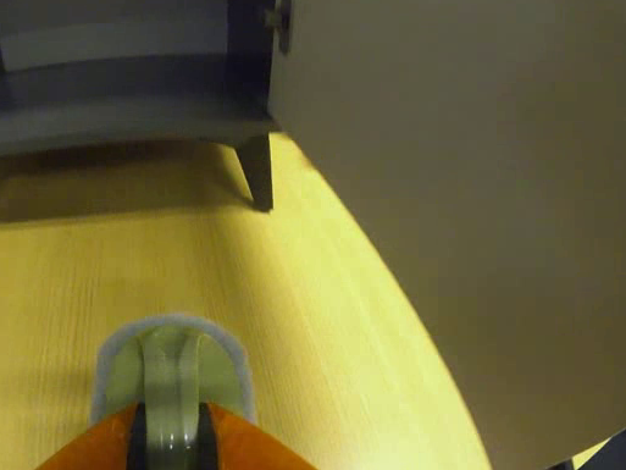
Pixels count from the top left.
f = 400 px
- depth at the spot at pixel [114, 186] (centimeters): 40.3
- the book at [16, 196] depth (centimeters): not in frame
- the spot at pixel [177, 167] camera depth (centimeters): 45.4
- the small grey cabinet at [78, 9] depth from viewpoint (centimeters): 41.0
